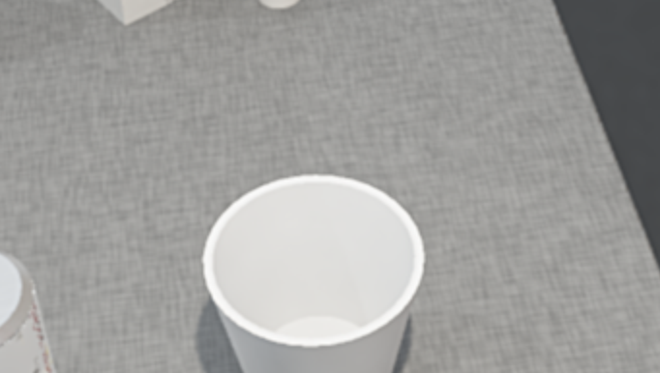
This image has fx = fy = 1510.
In camera coordinates, pixel 426,372 has a depth of 0.690 meters.
The estimated depth of pixel 287,265 from the camera is 0.685 meters.
Looking through the camera, pixel 376,277 is about 0.677 meters away.
From where the picture was taken, pixel 144,286 is about 0.727 meters away.
Pixel 235,265 is at a depth of 0.659 meters.
The camera depth at pixel 324,232 is 0.677 meters.
Pixel 24,248 is at a depth of 0.746 meters.
